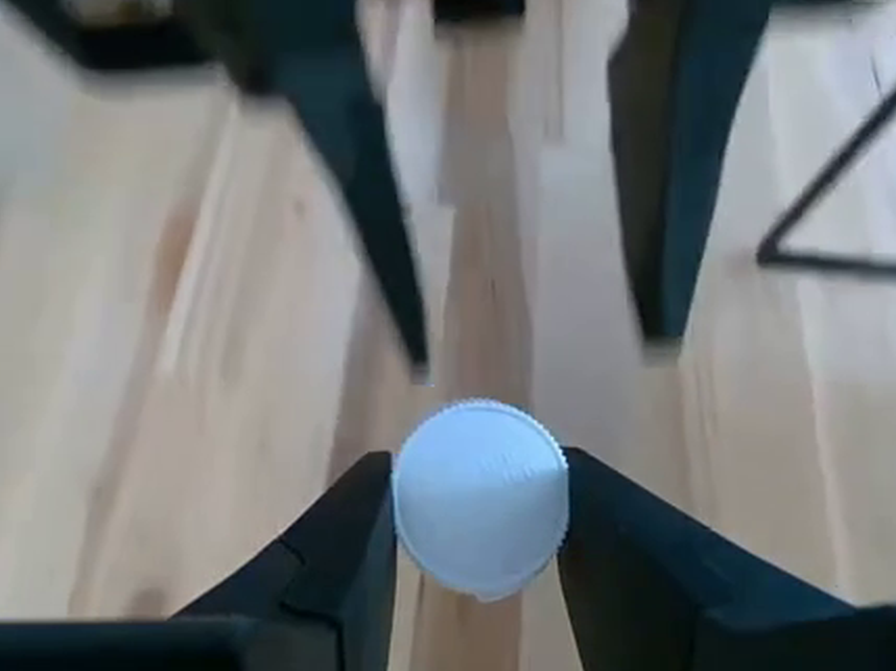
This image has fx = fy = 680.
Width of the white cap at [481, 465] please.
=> ~2.5 cm
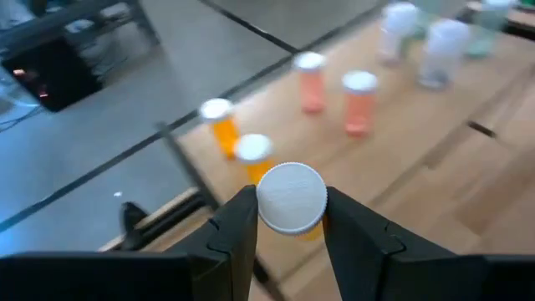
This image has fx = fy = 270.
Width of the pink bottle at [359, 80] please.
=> ~2.6 cm
